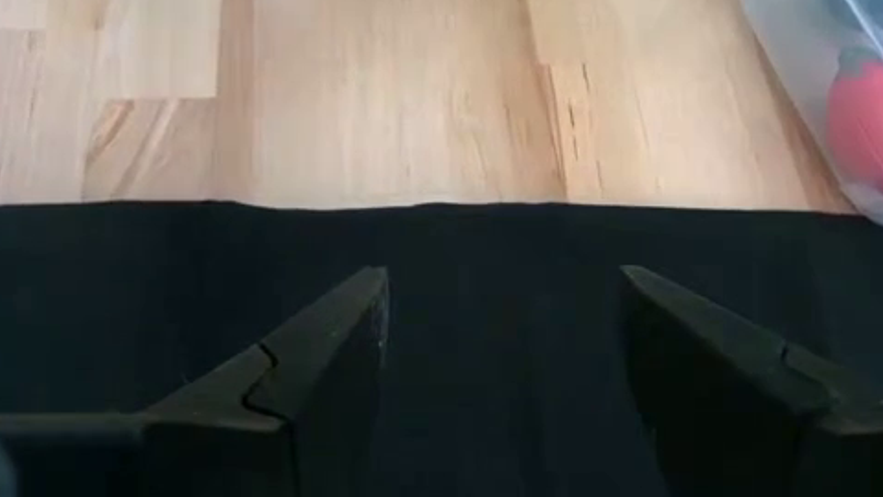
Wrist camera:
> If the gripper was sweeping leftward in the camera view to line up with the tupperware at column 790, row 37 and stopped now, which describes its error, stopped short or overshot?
Overshot
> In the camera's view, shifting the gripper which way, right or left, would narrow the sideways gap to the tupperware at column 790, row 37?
Right
